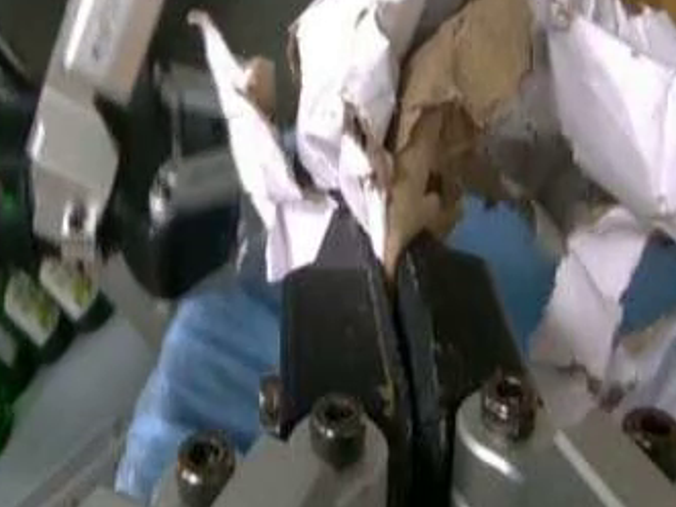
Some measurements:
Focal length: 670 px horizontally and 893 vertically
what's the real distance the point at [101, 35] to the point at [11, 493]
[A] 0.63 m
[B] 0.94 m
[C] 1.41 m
A
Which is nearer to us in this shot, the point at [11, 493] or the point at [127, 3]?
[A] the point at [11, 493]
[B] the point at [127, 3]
B
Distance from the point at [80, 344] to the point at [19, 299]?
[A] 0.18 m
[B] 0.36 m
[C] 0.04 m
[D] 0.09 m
D
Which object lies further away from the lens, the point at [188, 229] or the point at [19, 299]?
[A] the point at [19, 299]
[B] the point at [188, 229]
A
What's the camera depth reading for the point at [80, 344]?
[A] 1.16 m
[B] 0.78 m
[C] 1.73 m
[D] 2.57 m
B
